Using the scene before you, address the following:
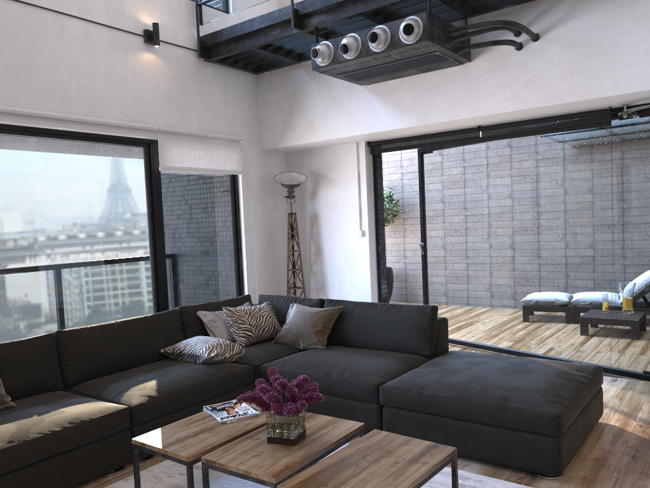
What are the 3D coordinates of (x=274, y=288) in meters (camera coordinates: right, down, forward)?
(-0.52, 0.37, 5.83)

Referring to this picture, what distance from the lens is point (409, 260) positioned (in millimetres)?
8798

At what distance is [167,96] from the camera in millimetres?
4769

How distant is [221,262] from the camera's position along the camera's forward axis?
5354 millimetres

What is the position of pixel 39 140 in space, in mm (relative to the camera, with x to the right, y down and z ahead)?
(-2023, -791, 3981)

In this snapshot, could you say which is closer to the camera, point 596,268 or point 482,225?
point 596,268

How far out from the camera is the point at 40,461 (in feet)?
8.86

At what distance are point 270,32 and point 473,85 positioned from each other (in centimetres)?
169

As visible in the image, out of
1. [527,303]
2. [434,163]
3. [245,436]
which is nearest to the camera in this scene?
[245,436]

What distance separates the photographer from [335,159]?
5613 mm

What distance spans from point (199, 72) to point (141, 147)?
3.05 ft

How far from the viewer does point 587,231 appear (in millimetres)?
4585

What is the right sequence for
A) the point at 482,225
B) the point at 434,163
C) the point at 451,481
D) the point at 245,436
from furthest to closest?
1. the point at 434,163
2. the point at 482,225
3. the point at 451,481
4. the point at 245,436

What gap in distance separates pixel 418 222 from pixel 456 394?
19.1 ft

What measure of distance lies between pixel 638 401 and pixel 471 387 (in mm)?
1533

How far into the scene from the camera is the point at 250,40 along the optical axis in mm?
4740

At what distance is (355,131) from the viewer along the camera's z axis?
16.3ft

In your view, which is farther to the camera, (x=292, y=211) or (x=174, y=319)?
(x=292, y=211)

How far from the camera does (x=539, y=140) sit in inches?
192

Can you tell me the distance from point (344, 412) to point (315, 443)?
1030 mm

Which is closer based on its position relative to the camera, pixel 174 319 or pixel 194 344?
pixel 194 344

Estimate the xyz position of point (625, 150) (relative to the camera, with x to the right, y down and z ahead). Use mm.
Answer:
(2295, -776, 4298)

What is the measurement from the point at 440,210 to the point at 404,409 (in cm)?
306
